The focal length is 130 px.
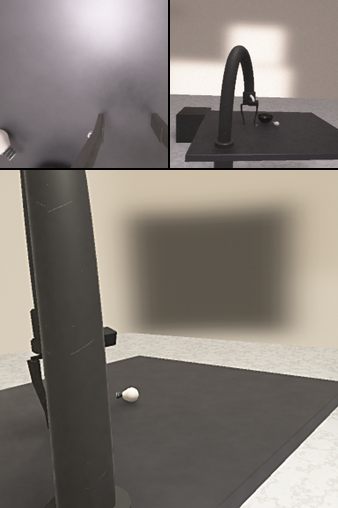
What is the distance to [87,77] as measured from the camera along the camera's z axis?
0.159 meters

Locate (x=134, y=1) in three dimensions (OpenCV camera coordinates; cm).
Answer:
(5.2, -8.4, 12.6)

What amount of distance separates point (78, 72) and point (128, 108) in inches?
3.00

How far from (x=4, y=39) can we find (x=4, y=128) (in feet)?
0.393

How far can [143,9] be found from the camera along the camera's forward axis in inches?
4.94

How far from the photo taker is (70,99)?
0.563 feet

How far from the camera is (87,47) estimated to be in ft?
0.490

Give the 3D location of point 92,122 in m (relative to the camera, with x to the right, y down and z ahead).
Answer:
(0.012, 0.052, 0.174)

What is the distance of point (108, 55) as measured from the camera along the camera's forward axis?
0.146 m

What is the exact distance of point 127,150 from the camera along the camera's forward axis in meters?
0.174

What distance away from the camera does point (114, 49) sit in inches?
5.62

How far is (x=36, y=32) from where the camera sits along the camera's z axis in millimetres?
158

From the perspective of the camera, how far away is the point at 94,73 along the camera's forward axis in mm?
155

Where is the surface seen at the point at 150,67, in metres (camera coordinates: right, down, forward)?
(0.076, -0.019, 0.138)
